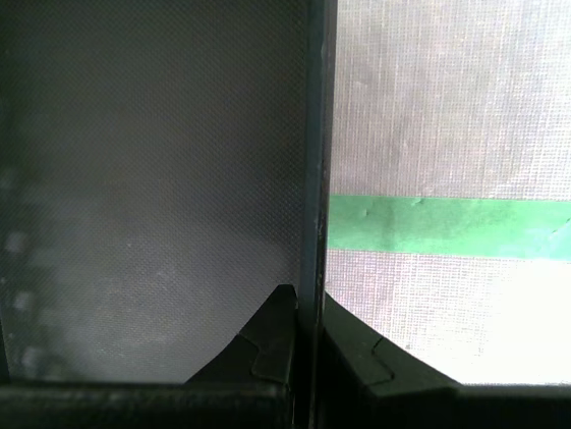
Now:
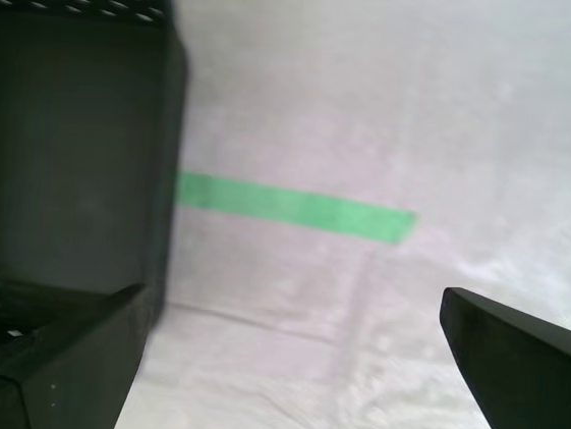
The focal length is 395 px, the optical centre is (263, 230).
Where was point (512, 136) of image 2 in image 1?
out of view
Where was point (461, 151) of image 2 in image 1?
out of view
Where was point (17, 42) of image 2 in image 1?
[59, 32]
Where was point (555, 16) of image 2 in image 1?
out of view
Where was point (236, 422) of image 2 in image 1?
out of view
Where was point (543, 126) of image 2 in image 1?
out of view
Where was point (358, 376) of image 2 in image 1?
out of view
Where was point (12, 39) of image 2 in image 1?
[52, 29]
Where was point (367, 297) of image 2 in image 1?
out of view
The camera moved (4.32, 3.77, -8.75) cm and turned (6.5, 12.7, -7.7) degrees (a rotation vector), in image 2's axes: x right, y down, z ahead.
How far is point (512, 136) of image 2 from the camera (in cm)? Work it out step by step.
Same point in image 1: out of view, so can't triangulate
Depth by eye ≈ 22.3 cm
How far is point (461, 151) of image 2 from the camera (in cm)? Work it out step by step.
Same point in image 1: out of view, so can't triangulate
Depth by eye ≈ 22.4 cm
